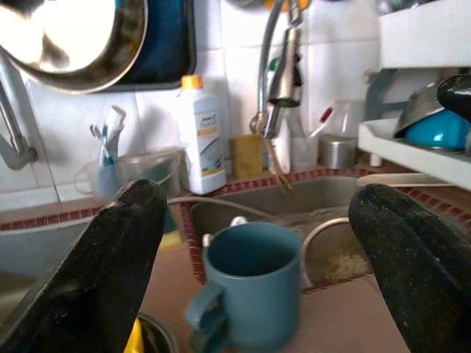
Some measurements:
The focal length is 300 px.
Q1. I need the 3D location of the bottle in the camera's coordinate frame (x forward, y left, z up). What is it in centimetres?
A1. 53.1, 7.3, 11.3

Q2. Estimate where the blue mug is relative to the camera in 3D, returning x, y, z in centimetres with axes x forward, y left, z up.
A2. 22.5, -0.6, -10.3

